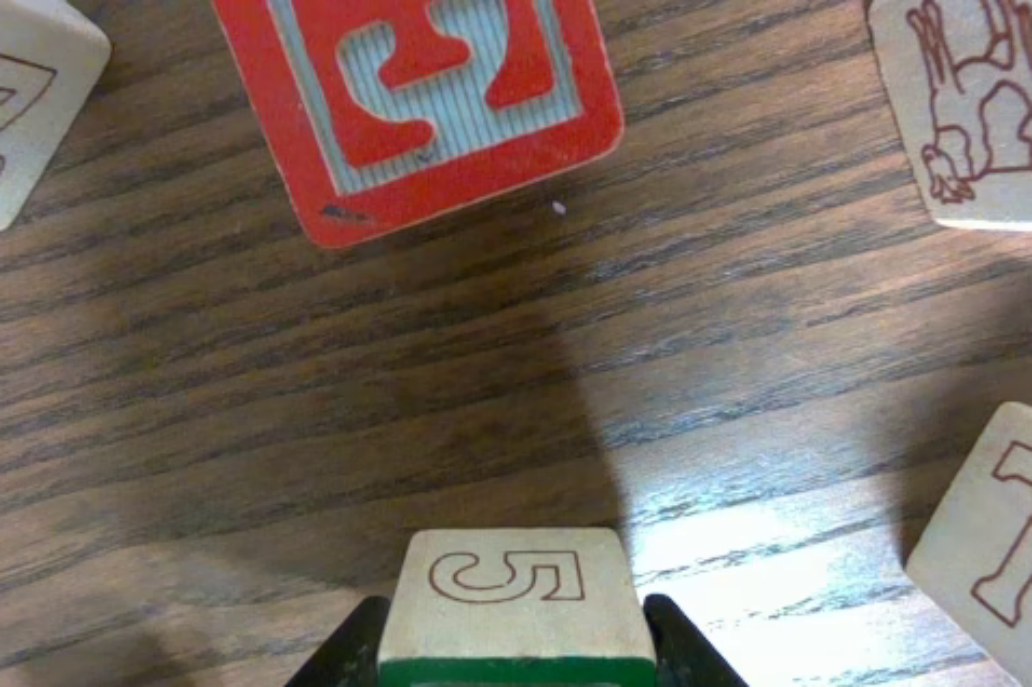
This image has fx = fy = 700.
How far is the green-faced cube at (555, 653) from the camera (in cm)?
7.4
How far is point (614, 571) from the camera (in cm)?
9.1
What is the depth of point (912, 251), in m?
0.093
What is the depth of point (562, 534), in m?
0.100
